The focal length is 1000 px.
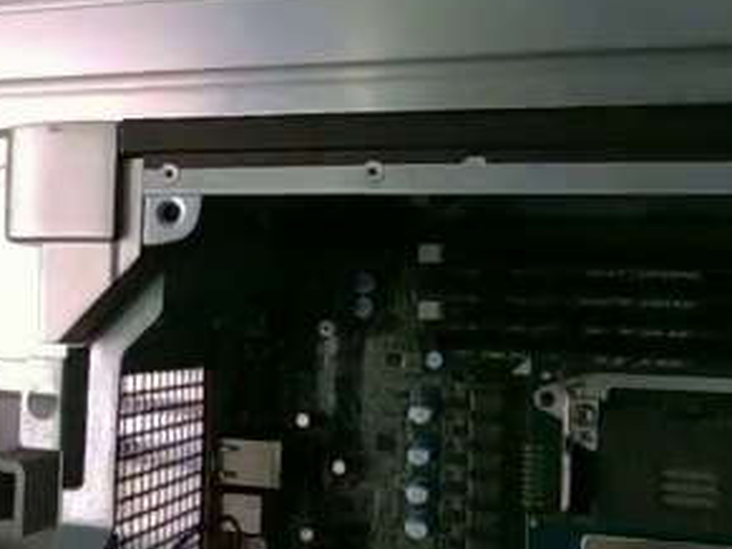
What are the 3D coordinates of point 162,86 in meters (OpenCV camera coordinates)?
(-0.082, -0.075, 0.396)

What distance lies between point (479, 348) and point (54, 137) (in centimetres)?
16.9

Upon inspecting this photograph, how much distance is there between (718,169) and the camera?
19.6 cm

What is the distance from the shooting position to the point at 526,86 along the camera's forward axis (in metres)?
0.359

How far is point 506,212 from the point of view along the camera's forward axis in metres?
0.346

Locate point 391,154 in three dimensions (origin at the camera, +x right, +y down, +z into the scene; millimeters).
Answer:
(5, -25, 214)

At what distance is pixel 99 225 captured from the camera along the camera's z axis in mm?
229

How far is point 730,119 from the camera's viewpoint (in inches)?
7.74

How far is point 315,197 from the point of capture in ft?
0.736

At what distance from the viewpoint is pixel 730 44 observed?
34.3 centimetres

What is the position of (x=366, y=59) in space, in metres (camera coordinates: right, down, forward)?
(0.000, -0.081, 0.375)

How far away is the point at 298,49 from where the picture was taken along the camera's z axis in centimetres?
38.2

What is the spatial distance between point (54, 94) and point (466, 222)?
0.187 meters

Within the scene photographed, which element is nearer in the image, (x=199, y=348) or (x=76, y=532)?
(x=76, y=532)

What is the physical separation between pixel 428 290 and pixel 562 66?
92 mm

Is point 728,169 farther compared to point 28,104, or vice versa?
point 28,104

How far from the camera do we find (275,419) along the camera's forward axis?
35.6cm

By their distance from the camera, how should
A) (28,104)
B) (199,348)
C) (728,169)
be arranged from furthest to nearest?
1. (28,104)
2. (199,348)
3. (728,169)

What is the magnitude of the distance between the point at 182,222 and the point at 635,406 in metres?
0.174

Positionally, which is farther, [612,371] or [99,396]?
[612,371]

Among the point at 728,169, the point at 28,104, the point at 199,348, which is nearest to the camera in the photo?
the point at 728,169

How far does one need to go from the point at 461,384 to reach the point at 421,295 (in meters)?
0.033

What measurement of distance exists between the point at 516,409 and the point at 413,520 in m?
0.051
